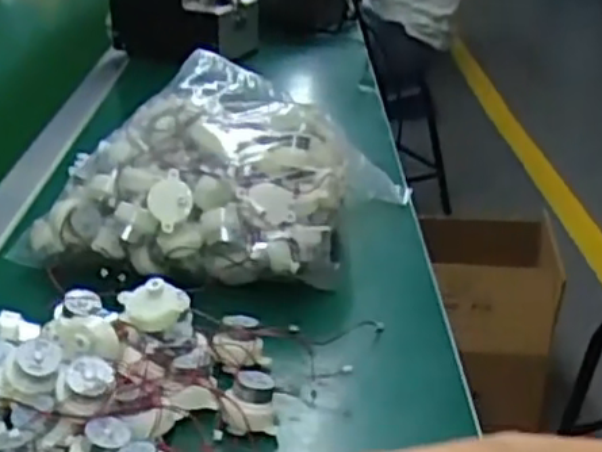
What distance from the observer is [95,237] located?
610 mm

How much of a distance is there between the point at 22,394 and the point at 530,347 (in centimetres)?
114.1

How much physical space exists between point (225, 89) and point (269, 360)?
0.273m

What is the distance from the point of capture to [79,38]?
62.86 inches

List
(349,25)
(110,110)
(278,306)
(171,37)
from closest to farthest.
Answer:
(278,306) → (110,110) → (171,37) → (349,25)

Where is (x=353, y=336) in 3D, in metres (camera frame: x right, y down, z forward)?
(0.036, 0.074, 0.568)

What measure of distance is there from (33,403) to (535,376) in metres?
1.156

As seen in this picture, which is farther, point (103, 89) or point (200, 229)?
point (103, 89)

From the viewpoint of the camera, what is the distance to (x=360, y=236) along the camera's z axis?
70.0 centimetres

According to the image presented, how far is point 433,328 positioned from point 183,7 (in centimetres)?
70.5

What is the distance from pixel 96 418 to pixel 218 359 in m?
0.097

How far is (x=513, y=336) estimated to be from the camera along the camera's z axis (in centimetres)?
146.6

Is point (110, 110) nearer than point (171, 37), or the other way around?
point (110, 110)

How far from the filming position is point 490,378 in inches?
57.81

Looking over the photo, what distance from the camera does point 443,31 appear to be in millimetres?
2175

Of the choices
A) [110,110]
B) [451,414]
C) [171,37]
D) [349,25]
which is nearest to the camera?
[451,414]

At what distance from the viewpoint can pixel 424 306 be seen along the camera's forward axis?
630 mm

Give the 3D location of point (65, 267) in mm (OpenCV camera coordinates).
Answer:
(-177, 31, 641)

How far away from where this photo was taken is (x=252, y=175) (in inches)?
23.68

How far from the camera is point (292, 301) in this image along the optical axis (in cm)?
59.8

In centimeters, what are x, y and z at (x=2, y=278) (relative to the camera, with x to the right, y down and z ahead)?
(-22.2, 3.9, 63.6)

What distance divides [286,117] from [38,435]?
0.297m
